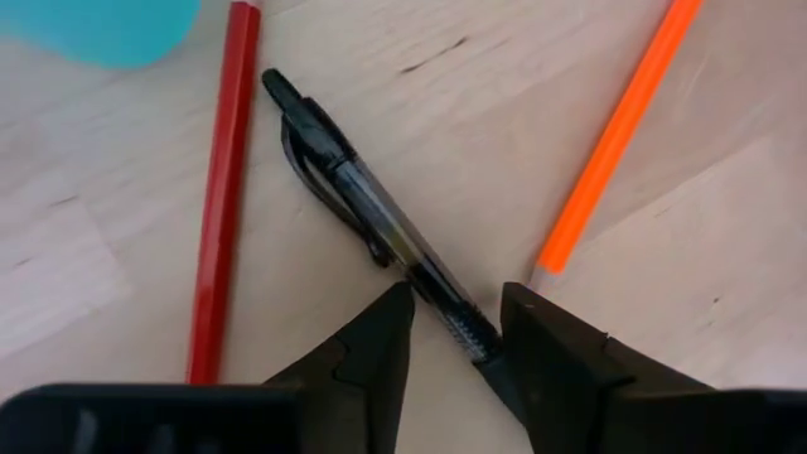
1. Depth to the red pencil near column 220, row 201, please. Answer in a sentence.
Along the camera's viewing axis, the red pencil near column 220, row 201 is 8.5 centimeters out.
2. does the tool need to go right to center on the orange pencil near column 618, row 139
yes
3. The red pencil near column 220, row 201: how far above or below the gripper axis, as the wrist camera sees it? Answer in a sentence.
Aligning the fingers with the red pencil near column 220, row 201, as seen in the wrist camera, takes a vertical move of 3.2 centimeters up.
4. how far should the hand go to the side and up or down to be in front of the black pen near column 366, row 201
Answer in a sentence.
To line the gripper up with the black pen near column 366, row 201, it should move 1.9 centimeters left and 3.1 centimeters up.
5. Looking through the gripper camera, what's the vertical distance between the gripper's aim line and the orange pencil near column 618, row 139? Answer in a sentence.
In the wrist camera image, the vertical offset of the orange pencil near column 618, row 139 from the gripper's pointing line is 4.3 centimeters up.
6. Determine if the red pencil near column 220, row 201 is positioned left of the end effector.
yes
